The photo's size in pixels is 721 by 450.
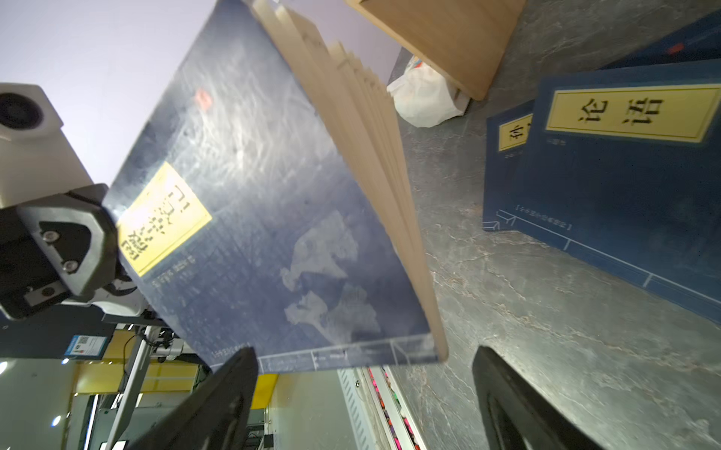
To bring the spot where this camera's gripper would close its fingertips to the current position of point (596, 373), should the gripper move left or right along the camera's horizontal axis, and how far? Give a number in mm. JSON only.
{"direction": "right", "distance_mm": 170}

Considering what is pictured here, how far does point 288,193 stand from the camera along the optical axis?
9.3cm

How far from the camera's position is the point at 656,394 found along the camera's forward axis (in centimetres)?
15.8

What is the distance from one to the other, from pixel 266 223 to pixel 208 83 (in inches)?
1.96

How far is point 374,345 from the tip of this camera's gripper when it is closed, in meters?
0.014

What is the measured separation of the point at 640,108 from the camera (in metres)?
0.171

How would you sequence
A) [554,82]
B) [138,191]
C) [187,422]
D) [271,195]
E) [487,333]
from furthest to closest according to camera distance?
1. [487,333]
2. [554,82]
3. [138,191]
4. [271,195]
5. [187,422]

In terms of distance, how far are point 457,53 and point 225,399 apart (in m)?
0.373

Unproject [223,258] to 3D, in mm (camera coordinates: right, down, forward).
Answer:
(-69, 19, 124)

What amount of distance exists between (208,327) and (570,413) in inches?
10.42

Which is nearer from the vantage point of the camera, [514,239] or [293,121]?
[293,121]

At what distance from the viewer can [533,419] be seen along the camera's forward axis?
0.063 metres

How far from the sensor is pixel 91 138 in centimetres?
53.8

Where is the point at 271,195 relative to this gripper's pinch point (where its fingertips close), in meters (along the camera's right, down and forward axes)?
(-0.035, -0.058, 0.002)

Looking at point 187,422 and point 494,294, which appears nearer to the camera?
point 187,422

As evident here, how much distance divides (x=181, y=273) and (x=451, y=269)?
0.280 meters

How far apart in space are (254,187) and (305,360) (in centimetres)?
8.5

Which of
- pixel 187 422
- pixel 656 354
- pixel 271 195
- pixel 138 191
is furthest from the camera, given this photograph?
pixel 656 354

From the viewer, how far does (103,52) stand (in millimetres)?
499

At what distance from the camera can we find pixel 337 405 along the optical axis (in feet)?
1.527

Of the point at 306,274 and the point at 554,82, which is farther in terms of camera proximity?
the point at 554,82

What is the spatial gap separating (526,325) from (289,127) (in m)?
0.258

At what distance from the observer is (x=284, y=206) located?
97 millimetres

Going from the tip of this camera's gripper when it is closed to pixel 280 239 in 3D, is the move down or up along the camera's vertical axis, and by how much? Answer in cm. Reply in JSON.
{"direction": "up", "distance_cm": 4.1}

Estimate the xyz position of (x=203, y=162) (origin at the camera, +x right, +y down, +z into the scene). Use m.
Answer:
(-0.065, -0.020, 0.101)

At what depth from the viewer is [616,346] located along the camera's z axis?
0.179 metres

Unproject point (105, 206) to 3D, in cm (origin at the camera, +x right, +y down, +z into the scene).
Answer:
(-14.7, -0.6, 14.3)
